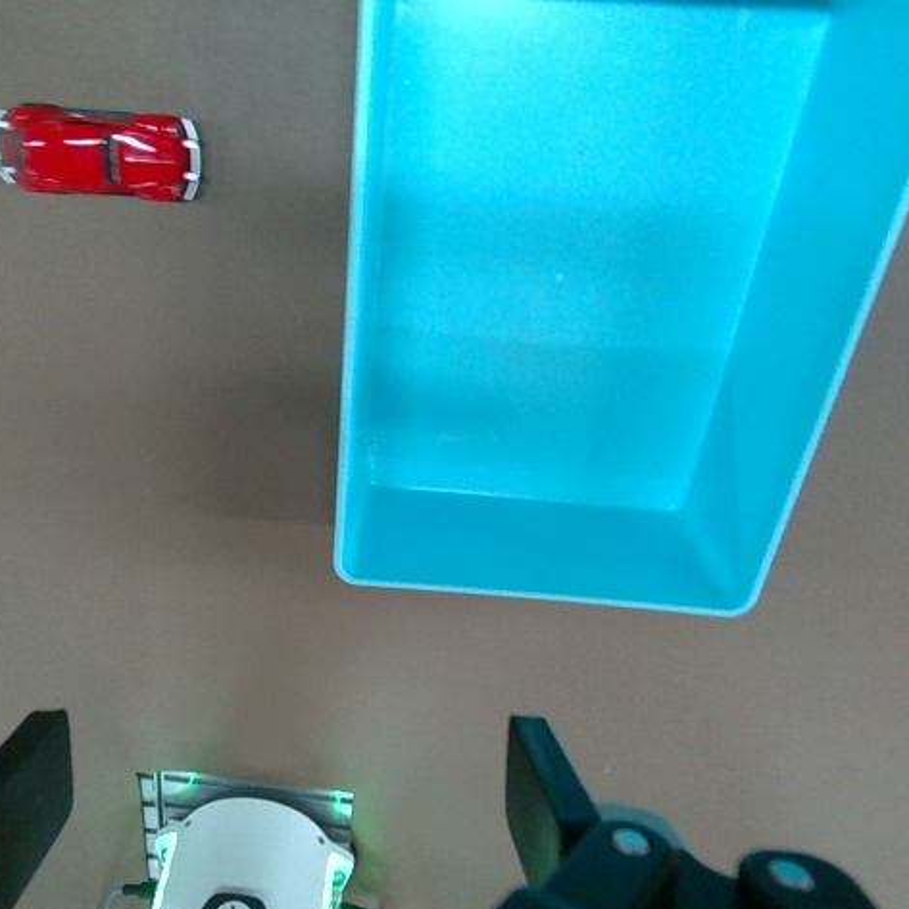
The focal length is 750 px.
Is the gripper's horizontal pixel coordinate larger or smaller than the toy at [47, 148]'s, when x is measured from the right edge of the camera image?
smaller
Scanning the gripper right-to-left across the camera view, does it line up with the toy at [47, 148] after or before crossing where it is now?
after
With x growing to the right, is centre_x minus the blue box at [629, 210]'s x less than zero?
yes
